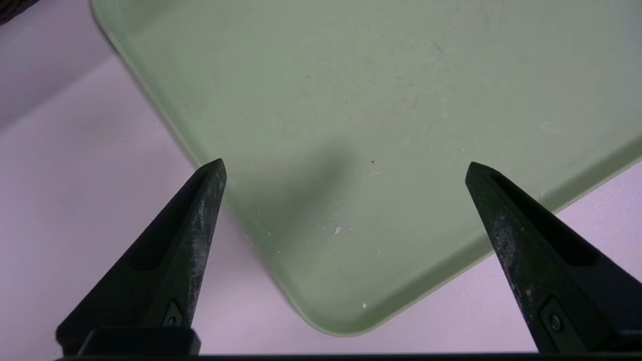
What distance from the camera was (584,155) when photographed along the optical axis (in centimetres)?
20.4

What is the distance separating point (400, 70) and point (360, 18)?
0.130ft

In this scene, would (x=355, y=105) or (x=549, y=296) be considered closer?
(x=549, y=296)

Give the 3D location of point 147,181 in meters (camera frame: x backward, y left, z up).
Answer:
(-0.200, 0.107, 0.001)

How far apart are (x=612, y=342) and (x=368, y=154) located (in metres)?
0.150

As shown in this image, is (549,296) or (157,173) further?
(157,173)

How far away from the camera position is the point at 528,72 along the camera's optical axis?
0.651 feet

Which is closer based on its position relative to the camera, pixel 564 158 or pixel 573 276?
pixel 573 276

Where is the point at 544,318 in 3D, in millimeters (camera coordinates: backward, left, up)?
(-79, -55, -34)

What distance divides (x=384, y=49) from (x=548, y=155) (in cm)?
12.4

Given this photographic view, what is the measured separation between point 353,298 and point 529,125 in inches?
6.16

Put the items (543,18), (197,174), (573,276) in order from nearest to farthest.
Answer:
1. (573,276)
2. (197,174)
3. (543,18)

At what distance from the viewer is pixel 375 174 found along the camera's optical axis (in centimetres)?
20.1

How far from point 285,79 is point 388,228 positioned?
112 millimetres

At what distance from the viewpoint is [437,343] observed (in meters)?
0.214

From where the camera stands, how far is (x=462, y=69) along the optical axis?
19.7 cm

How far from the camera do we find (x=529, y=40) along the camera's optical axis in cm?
19.7

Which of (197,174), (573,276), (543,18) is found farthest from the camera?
(543,18)

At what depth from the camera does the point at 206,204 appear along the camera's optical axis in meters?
0.100

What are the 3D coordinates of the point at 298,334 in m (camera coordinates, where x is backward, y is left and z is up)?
(-0.211, 0.015, -0.099)

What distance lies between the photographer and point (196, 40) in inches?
7.51

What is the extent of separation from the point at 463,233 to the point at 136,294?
0.626ft

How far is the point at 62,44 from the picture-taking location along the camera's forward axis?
0.191 meters
